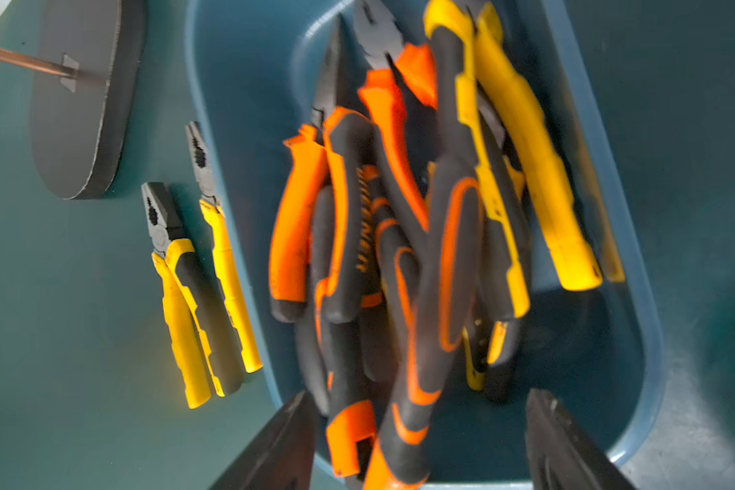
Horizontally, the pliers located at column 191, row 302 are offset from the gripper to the left.
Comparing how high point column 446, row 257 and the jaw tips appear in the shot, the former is higher.
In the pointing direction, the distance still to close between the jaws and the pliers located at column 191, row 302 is 15 cm.
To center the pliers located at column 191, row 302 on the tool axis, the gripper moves 18 cm left and 8 cm down.
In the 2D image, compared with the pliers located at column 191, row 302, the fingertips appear lower.
